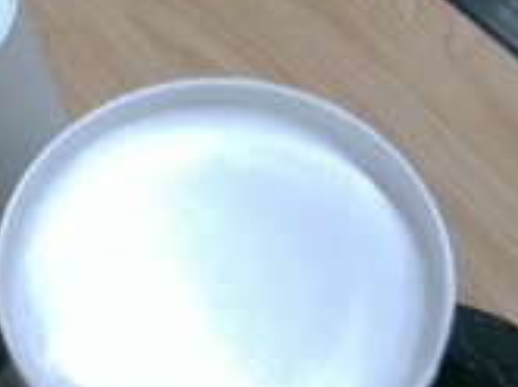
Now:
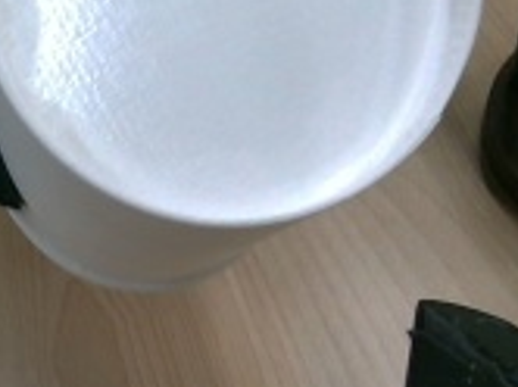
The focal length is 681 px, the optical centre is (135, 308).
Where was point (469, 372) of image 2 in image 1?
on the gripper
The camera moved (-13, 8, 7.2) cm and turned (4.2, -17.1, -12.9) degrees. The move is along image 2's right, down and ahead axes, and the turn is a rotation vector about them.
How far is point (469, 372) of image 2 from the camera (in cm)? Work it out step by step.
In image 1: it moves with the camera, so can't triangulate
Depth by eye ≈ 8.1 cm
